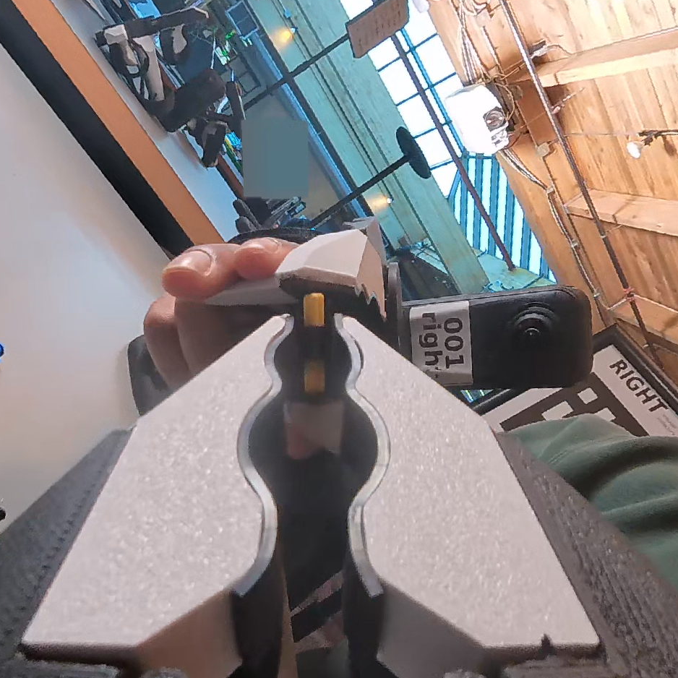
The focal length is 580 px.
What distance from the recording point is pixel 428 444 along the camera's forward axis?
0.304 feet

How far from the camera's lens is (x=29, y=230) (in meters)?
0.365

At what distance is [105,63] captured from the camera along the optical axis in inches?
27.65

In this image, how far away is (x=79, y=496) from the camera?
8.0cm

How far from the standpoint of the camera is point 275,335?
121 millimetres

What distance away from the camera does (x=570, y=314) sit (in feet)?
0.833

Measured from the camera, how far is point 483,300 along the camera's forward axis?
0.271 meters

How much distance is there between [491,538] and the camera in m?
0.076

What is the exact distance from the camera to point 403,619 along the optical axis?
0.219ft
